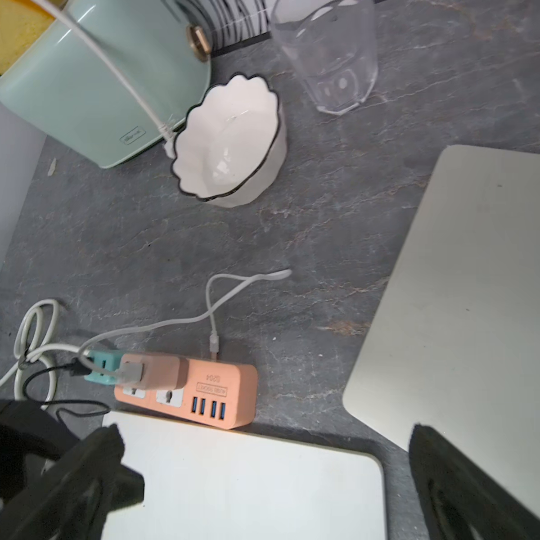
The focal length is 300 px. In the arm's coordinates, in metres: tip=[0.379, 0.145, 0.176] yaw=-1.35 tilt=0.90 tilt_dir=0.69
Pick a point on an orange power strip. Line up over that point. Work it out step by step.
Orange power strip: pixel (216, 398)
Spot straight below the gripper: (369, 403)
Gap right in the picture ~ -0.126 m
Gap up in the picture ~ -0.001 m
Picture right, in the arm's axes = (cos(yaw), sin(yaw)) = (cos(-1.35), sin(-1.35)) = (0.219, -0.976)
Picture up, in the arm's axes = (-sin(yaw), cos(yaw)) = (0.976, 0.219)
Move = gap right * picture right + gap up * picture up = -0.126 * (0.219, -0.976) + (-0.001) * (0.976, 0.219) = (-0.029, 0.123) m
New position = tip + move = (0.379, 0.145) + (-0.029, 0.123) = (0.350, 0.268) m
Distance to move = sqrt((-0.029)**2 + 0.123**2) = 0.126 m
Lined up before the move (within 0.02 m)? 0.126 >= 0.02, so no
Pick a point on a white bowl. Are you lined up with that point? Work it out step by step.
White bowl: pixel (231, 141)
Spot straight below the gripper: (369, 403)
Gap right in the picture ~ -0.137 m
Gap up in the picture ~ 0.266 m
Picture right, in the arm's axes = (cos(yaw), sin(yaw)) = (cos(-1.35), sin(-1.35)) = (0.219, -0.976)
Picture up, in the arm's axes = (-sin(yaw), cos(yaw)) = (0.976, 0.219)
Move = gap right * picture right + gap up * picture up = -0.137 * (0.219, -0.976) + 0.266 * (0.976, 0.219) = (0.230, 0.192) m
New position = tip + move = (0.379, 0.145) + (0.230, 0.192) = (0.609, 0.337) m
Distance to move = sqrt(0.230**2 + 0.192**2) = 0.300 m
Lined up (within 0.02 m)? 0.300 >= 0.02, so no
